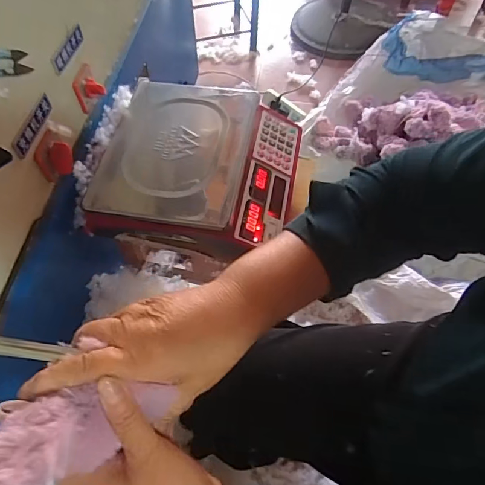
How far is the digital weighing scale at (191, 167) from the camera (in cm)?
70.6
